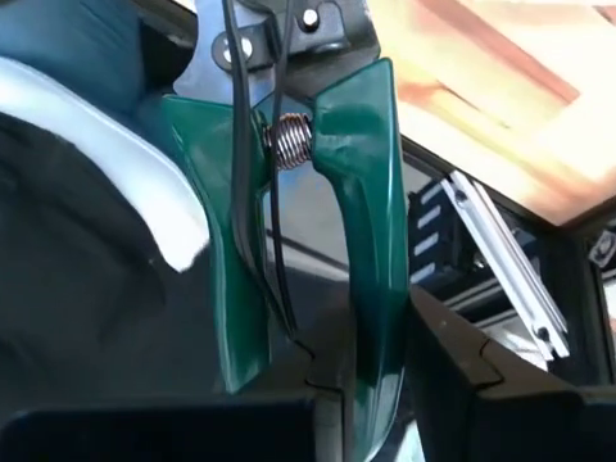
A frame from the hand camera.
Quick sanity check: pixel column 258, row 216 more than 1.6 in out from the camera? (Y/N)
Y
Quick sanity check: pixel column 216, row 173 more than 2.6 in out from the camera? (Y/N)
Y
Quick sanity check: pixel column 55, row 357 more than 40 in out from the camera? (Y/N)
N
